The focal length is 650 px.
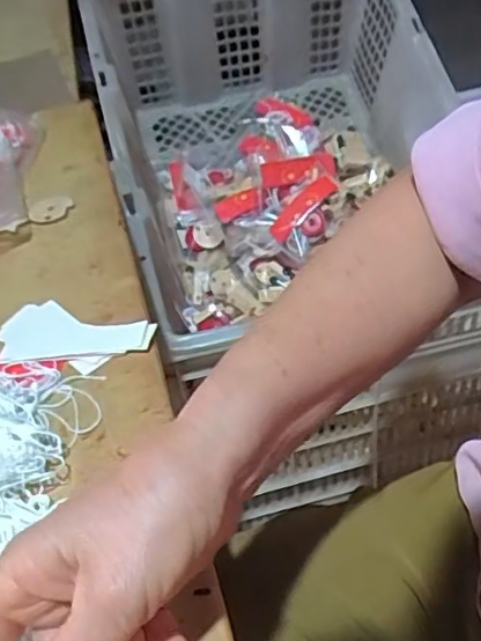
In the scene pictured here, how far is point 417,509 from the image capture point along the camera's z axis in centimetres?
44.2

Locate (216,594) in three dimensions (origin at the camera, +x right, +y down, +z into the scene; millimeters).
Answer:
(-12, 130, 297)

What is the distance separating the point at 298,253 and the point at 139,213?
18.4 centimetres

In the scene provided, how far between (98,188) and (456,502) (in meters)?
0.401

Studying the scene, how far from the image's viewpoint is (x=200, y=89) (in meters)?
0.872

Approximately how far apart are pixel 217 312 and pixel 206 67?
1.078 ft

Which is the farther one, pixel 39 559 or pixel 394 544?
pixel 394 544

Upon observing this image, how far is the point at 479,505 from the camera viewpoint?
0.441 m

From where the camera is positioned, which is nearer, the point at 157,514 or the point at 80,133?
the point at 157,514

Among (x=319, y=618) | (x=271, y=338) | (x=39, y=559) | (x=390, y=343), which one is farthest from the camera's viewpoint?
(x=319, y=618)

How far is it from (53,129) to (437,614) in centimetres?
55.9

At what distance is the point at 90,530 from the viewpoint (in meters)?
0.233

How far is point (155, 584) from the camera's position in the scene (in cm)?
22.7

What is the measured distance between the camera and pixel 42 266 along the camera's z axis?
0.527 meters

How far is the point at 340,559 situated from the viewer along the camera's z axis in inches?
16.41

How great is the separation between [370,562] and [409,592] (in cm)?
3.3

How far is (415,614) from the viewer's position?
1.322ft

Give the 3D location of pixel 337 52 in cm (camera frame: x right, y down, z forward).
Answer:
(12.7, -34.3, 87.7)

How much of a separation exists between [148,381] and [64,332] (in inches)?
3.21

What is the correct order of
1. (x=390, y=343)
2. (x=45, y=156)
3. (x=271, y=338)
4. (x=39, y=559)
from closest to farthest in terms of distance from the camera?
(x=39, y=559)
(x=271, y=338)
(x=390, y=343)
(x=45, y=156)

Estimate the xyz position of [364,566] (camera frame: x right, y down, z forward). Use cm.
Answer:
(8.3, 16.6, 41.6)

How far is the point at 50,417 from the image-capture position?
40.7 cm

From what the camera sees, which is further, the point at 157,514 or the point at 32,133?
the point at 32,133
